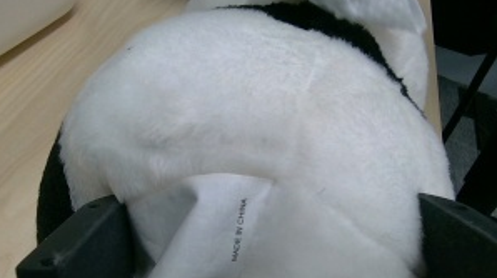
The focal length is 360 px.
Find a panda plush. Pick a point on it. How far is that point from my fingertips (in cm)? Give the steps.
Where the fingertips would meet: pixel (269, 213), depth ≈ 11.4 cm
Panda plush: pixel (247, 127), depth ≈ 8.1 cm
Forward = object depth − fingertip depth = 8.1 − 11.4 = -3.3 cm
Right of the fingertips ≈ -0.8 cm
Down from the fingertips ≈ -2.1 cm
Distance = √(forward² + right² + down²) = √((-3.3)² + (-0.8)² + (-2.1)²) = 4.0 cm
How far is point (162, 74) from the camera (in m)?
0.088
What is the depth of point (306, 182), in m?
0.080
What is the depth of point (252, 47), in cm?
8.9
